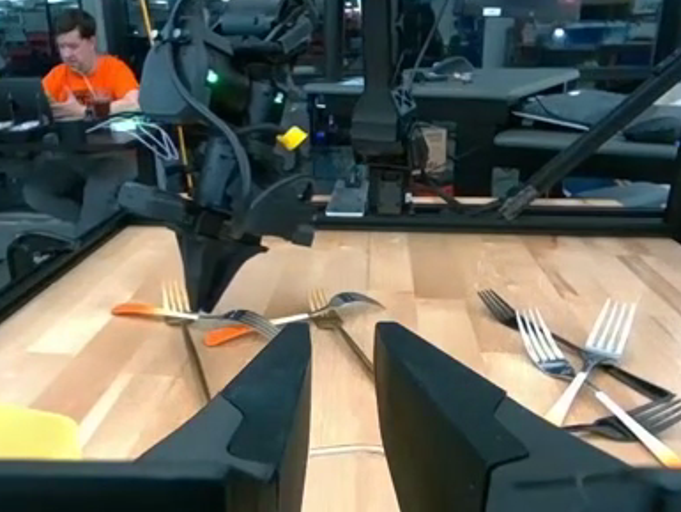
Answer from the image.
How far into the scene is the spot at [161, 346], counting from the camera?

About 47.5 cm

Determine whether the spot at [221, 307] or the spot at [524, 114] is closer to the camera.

The spot at [221, 307]

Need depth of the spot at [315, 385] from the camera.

About 42.7 cm

